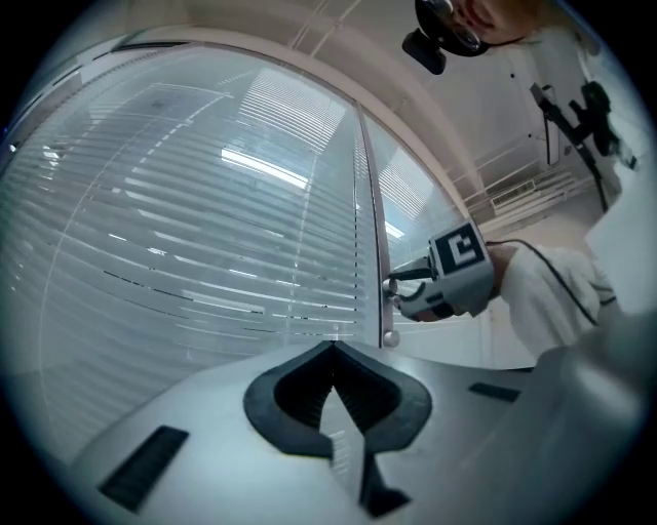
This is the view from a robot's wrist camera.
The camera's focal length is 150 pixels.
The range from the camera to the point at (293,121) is 0.331 m.
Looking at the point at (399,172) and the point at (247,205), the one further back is the point at (399,172).
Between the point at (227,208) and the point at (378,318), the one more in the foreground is the point at (227,208).
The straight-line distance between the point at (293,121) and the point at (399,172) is 0.537 m.
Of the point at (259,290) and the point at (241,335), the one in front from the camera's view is the point at (241,335).
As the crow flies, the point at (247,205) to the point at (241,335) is 0.179 m.
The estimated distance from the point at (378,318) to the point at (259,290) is 0.200 m.
